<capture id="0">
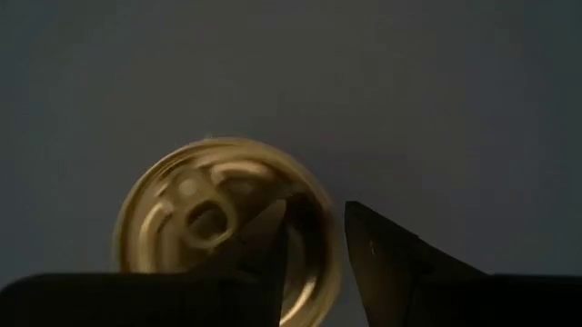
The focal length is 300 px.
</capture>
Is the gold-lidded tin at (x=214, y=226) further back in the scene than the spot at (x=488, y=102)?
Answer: No
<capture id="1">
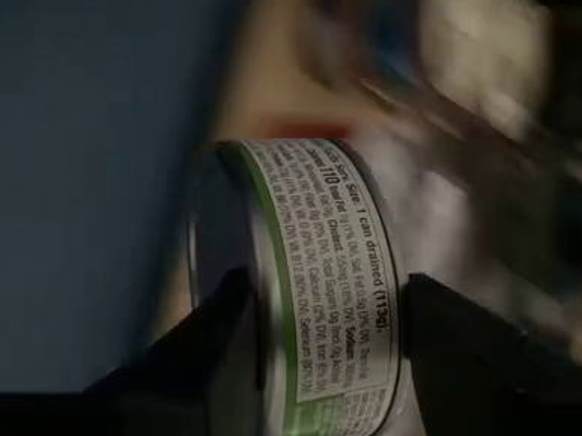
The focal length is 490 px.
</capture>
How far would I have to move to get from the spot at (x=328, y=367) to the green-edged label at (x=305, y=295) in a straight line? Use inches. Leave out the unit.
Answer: 0.6
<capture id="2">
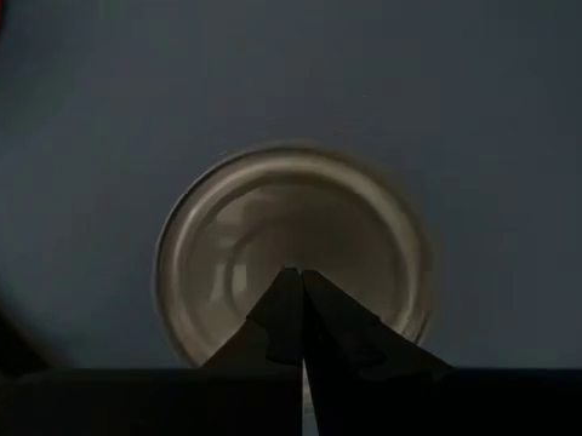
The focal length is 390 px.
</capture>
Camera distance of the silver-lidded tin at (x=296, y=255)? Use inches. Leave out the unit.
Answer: 5.0
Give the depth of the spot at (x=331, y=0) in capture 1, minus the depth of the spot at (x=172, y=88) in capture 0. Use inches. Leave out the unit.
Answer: 4.1
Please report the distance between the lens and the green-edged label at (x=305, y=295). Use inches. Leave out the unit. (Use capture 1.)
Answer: 3.7
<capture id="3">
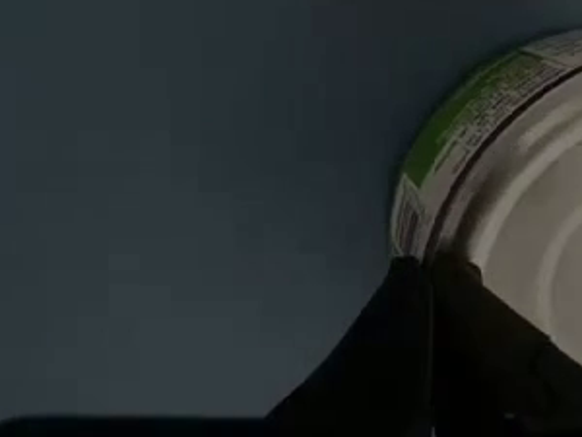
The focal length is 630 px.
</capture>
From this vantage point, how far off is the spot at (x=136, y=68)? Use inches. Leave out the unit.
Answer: 4.5
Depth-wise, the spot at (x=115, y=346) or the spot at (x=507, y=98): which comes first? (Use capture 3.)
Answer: spot at (x=507, y=98)
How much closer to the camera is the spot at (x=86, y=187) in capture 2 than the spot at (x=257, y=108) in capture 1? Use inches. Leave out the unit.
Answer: 4.6
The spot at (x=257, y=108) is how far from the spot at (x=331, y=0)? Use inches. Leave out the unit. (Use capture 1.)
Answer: 2.7
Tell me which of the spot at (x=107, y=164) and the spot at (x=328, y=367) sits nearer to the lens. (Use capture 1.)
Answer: spot at (x=328, y=367)
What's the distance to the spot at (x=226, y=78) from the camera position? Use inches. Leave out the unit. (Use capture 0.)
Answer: 6.0
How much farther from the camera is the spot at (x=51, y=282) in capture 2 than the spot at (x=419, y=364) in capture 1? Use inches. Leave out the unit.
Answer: 2.4
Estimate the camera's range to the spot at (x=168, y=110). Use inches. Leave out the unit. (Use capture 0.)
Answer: 6.1
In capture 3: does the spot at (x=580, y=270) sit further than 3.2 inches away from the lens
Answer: Yes
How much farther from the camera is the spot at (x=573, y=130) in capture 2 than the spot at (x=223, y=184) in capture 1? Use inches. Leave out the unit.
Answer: 1.3
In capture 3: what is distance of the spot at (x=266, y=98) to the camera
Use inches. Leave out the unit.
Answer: 4.7
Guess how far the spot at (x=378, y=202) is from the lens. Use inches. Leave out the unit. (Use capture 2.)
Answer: 4.9
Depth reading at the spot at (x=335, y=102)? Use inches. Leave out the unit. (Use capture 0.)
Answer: 5.9
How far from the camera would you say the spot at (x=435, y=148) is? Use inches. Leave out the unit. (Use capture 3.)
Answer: 4.6
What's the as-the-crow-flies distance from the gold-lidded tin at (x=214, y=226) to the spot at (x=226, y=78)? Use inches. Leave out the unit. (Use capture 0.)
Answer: 3.1
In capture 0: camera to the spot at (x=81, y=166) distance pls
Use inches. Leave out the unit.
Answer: 6.2
